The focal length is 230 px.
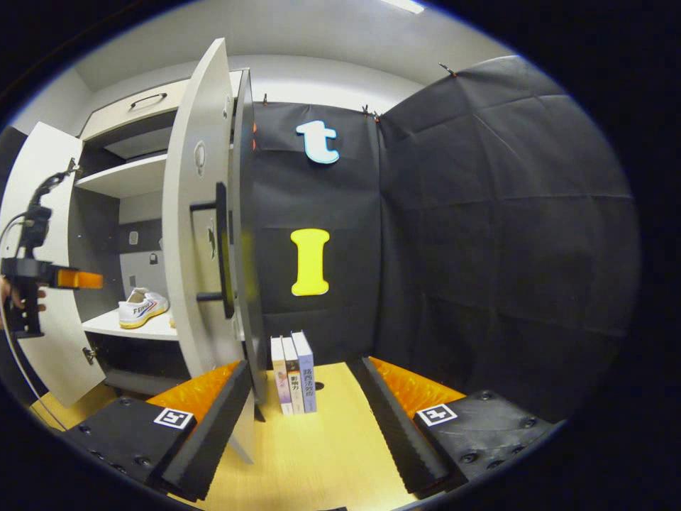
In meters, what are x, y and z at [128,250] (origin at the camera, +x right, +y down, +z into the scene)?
(-0.708, -0.028, 0.513)

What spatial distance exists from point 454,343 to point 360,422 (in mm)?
446

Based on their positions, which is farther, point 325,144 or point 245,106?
point 325,144

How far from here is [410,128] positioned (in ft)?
2.724

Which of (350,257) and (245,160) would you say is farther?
(350,257)

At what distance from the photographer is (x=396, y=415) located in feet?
0.238

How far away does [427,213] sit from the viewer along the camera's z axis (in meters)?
0.823

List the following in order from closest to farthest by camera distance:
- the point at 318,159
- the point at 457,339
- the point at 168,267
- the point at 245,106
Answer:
the point at 168,267, the point at 245,106, the point at 457,339, the point at 318,159

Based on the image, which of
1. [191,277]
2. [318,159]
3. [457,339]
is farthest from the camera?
[318,159]

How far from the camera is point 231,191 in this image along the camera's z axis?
37.2cm

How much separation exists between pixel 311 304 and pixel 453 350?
613 millimetres

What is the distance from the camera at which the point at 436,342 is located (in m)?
0.762

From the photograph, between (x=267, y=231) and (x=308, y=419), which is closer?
(x=308, y=419)

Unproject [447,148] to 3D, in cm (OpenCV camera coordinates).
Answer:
(41.6, -44.3, 68.8)

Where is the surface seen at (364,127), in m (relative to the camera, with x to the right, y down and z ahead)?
(0.164, -0.781, 1.044)

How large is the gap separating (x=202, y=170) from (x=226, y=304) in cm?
17.5

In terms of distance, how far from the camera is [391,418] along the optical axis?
76 mm

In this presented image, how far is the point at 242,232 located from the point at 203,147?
221 mm

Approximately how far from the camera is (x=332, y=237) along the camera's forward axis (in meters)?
0.961

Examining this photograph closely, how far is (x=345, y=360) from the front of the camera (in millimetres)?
1005

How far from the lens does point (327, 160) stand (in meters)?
0.961

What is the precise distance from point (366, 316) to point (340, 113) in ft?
3.915

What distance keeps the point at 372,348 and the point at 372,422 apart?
0.607 metres
